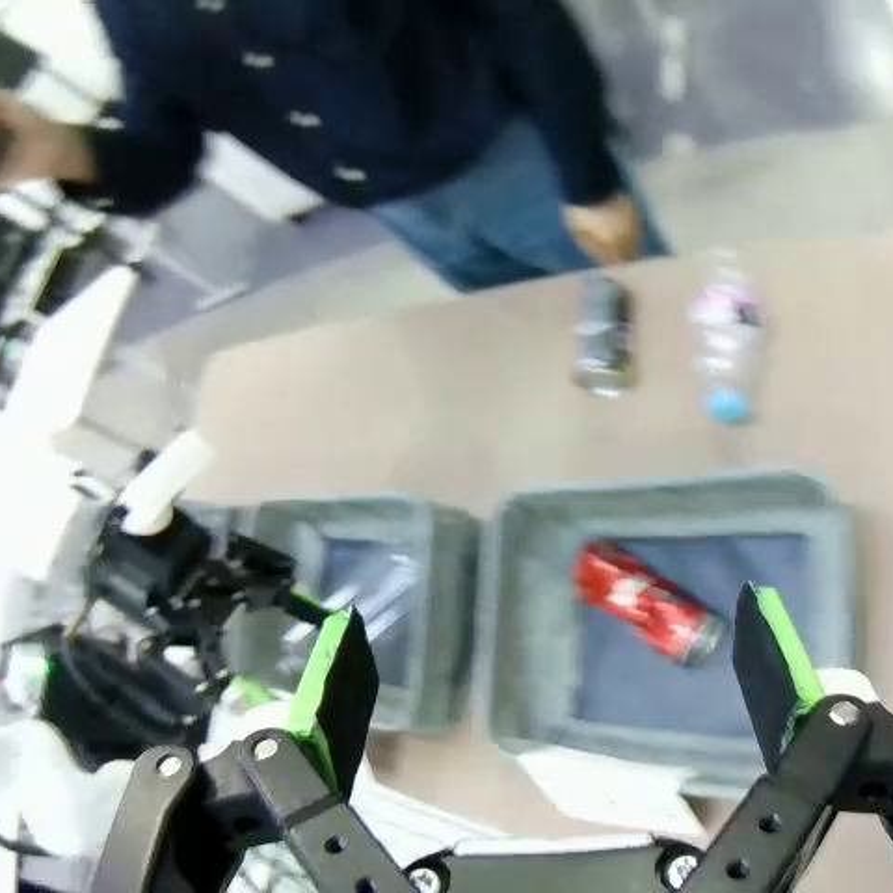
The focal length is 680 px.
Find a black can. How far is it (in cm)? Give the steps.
Position in the image: (603, 333)
Edges: (604, 278), (604, 395)
Span in pixels = 395 - 278 = 117 px
Actual span: about 11.9 cm
Depth = focal length * actual span / span in pixels = 680 * 11.9 / 117 = 69.2 cm
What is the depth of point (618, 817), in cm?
50.3
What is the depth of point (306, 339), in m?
1.025
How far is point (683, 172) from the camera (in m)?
1.862
